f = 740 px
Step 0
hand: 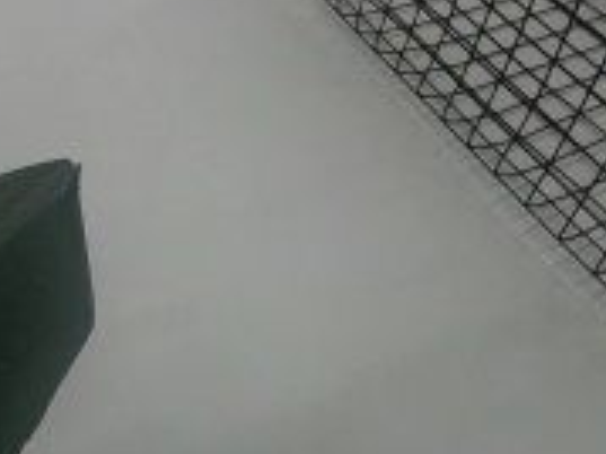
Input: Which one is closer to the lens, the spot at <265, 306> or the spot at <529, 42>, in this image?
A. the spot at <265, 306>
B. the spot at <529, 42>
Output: A.
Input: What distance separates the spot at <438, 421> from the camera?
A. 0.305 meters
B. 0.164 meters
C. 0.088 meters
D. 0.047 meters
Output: B.
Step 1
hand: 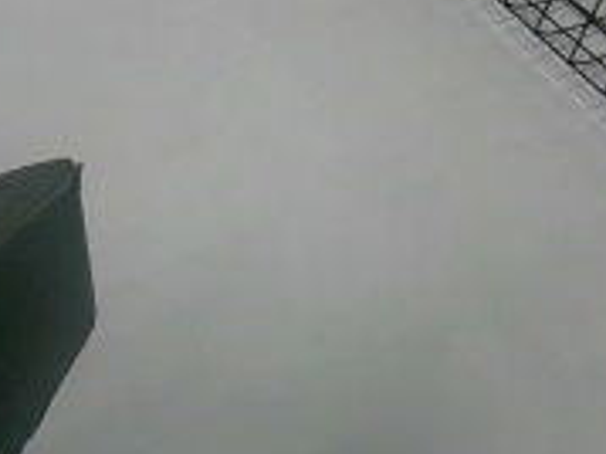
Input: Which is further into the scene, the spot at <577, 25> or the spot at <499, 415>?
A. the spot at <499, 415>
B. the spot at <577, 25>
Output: B.
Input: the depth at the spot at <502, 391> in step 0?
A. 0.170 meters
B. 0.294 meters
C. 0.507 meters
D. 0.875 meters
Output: A.
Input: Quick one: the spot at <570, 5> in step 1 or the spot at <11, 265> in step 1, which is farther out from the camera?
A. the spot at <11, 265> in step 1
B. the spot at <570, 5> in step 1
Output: B.
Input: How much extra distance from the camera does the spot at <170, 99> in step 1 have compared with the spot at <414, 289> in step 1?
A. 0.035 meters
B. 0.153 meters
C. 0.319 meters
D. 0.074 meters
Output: A.
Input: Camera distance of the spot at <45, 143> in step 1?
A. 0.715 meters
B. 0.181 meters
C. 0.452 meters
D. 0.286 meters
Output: B.
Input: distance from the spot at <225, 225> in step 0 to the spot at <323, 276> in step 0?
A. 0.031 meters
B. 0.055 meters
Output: A.
